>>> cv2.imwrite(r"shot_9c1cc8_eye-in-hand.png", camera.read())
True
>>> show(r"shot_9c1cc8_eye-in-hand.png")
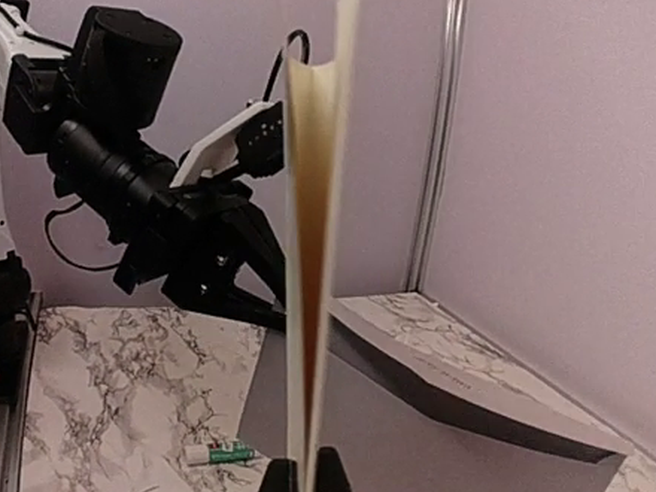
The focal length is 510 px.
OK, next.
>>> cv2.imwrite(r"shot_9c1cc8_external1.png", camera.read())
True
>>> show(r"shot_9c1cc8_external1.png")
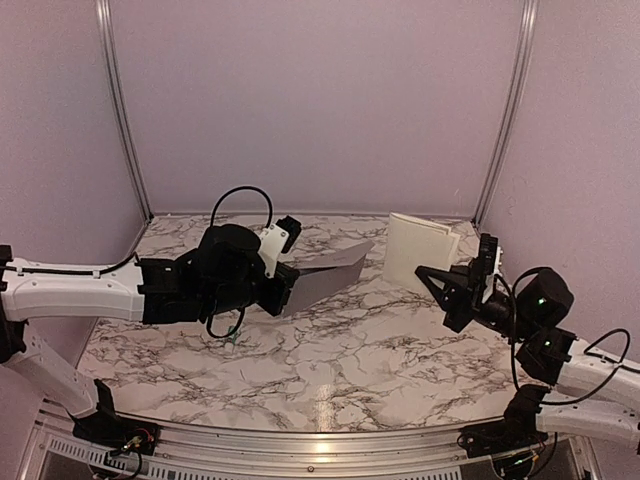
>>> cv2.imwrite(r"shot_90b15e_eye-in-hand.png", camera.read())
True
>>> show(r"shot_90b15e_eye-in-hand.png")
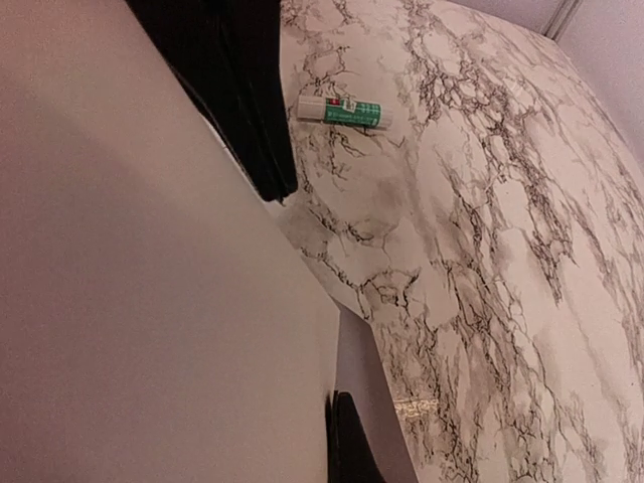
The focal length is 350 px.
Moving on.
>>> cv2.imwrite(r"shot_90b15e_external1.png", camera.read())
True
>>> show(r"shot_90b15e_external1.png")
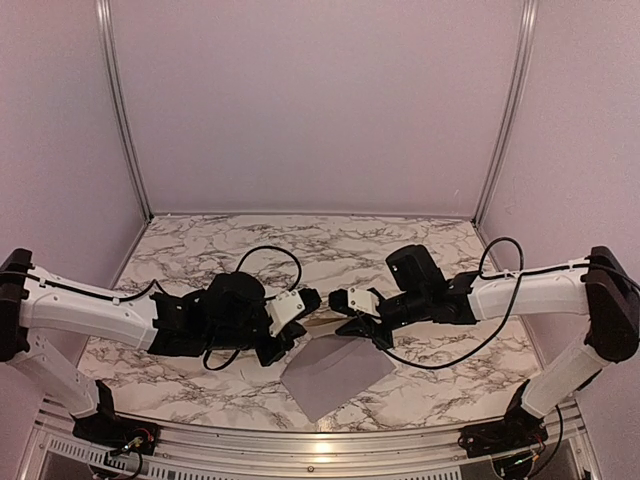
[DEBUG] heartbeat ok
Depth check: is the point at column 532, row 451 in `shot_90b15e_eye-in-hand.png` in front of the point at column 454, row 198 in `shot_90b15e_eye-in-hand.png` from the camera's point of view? Yes.
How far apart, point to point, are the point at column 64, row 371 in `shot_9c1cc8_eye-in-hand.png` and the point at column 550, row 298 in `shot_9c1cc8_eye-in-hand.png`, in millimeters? 716 mm.
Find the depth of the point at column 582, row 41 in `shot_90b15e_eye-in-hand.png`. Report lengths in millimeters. 483 mm.
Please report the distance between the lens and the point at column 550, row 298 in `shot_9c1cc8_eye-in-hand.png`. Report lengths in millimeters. 770 mm.
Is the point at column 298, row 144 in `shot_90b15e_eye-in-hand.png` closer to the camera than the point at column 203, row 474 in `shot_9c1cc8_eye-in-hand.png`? Yes.
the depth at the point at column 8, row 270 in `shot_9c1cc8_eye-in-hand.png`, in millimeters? 511 mm.
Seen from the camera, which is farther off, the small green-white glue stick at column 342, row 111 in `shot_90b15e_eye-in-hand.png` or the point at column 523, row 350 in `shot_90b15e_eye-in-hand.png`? The small green-white glue stick at column 342, row 111 in `shot_90b15e_eye-in-hand.png`.
